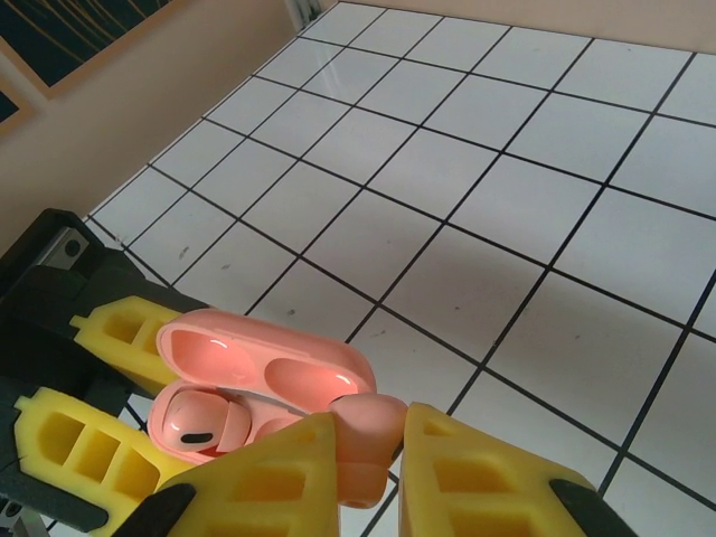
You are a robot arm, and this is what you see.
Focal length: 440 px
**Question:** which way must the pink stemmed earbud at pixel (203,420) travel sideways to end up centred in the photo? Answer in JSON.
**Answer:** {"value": "right"}

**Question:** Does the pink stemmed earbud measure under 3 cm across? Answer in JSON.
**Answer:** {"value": true}

